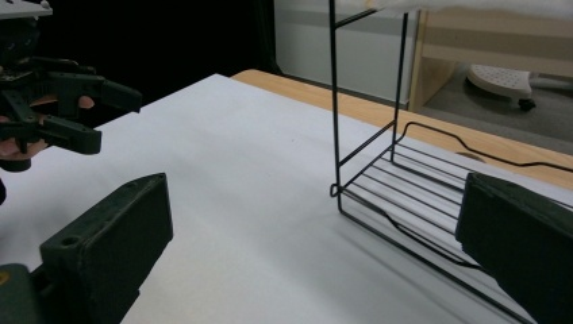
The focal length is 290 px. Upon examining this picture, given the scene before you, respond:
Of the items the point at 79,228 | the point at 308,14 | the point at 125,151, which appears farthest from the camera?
the point at 308,14

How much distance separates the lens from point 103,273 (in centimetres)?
6.1

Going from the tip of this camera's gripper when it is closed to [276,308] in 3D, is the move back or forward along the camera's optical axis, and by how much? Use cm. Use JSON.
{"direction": "forward", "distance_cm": 13.4}

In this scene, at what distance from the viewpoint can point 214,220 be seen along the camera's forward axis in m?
0.335

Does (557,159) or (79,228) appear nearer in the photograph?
(79,228)

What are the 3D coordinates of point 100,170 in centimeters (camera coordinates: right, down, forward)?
(-28.3, 1.4, 44.7)

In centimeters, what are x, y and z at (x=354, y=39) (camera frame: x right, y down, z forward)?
(36.6, -64.9, 155.7)

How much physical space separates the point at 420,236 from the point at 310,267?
0.366ft

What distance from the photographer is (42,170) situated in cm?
46.7

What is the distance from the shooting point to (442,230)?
0.285 meters

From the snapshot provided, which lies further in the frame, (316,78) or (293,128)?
(316,78)

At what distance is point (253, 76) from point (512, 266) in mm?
697

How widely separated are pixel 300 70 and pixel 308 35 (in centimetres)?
24.0

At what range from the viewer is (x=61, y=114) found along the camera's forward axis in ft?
0.951

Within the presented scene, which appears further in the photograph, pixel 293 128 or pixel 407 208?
pixel 293 128

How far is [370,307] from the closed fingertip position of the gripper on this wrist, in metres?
0.178

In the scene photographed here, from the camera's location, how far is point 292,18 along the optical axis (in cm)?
172.2

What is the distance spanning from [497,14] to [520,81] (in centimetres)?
58.3

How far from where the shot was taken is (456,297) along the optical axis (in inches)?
9.23

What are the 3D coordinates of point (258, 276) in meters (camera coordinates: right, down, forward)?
(-0.025, 0.107, 0.273)

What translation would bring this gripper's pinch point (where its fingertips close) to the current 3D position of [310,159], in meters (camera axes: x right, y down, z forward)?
(0.024, -0.009, 0.287)

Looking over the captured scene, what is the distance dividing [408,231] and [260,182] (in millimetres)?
182

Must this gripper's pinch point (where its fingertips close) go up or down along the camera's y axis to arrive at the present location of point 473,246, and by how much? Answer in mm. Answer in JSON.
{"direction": "down", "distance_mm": 17}

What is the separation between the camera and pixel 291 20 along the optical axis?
173.9 cm

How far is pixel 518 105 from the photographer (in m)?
1.511

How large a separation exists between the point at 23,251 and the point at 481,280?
472 mm

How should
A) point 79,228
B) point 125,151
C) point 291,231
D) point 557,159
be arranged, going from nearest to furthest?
point 79,228, point 291,231, point 557,159, point 125,151
